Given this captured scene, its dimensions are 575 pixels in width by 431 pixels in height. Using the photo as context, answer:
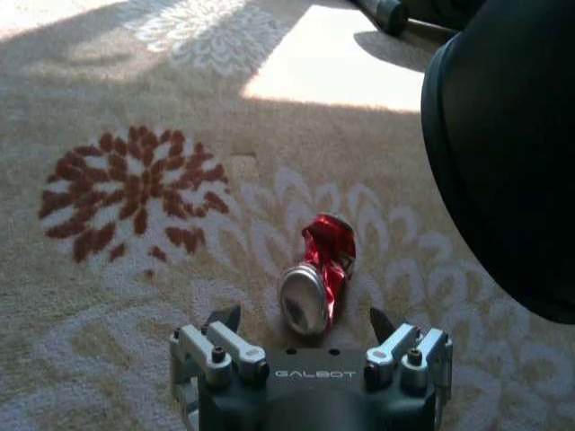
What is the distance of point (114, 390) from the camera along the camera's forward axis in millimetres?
232

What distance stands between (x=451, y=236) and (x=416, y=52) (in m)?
0.749

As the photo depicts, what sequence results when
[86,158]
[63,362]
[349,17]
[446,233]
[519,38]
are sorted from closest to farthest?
[519,38], [63,362], [86,158], [446,233], [349,17]

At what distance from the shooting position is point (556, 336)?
0.370 metres

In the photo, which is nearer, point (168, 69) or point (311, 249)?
point (311, 249)

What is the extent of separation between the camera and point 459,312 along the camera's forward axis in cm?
35.7

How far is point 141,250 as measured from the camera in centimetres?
31.2

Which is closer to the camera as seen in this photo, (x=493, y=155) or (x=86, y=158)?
(x=493, y=155)

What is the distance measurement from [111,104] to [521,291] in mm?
538

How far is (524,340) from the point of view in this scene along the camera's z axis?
35.5cm

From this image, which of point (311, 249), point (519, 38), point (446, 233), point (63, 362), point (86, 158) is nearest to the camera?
point (519, 38)

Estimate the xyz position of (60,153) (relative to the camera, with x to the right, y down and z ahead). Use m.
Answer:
(-0.293, -0.063, 0.368)

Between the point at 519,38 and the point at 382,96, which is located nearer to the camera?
the point at 519,38

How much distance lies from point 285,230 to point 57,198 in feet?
0.861

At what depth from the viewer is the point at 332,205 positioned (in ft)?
1.395

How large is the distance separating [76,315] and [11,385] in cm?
5.3

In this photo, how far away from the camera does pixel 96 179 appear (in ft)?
1.168

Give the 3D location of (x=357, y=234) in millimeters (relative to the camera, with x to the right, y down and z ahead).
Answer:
(90, 16, 400)

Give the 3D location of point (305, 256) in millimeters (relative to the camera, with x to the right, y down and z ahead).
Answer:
(15, 31, 329)

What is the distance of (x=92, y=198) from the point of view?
337 mm

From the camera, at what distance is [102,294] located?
0.275m

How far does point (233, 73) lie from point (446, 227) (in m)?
0.461

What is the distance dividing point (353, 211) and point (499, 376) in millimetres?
224
